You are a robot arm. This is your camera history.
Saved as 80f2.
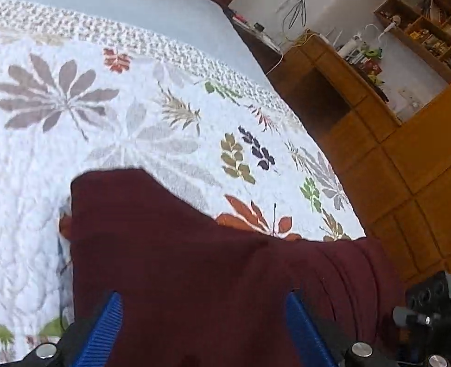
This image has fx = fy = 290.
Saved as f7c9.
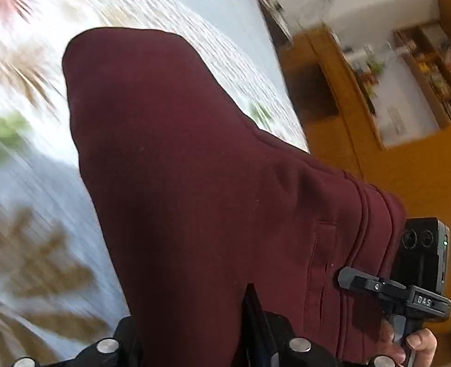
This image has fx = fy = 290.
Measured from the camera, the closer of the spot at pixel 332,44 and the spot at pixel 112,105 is the spot at pixel 112,105.
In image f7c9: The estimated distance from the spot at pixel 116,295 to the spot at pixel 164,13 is forty-five centimetres.
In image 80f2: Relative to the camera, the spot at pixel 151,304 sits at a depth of seventeen centimetres.
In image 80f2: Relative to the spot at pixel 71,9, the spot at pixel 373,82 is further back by one hundred thirty-nine centimetres.
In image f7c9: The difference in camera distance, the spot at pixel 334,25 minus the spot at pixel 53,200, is one hundred ninety-two centimetres.
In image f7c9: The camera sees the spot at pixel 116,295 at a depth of nineteen centimetres.
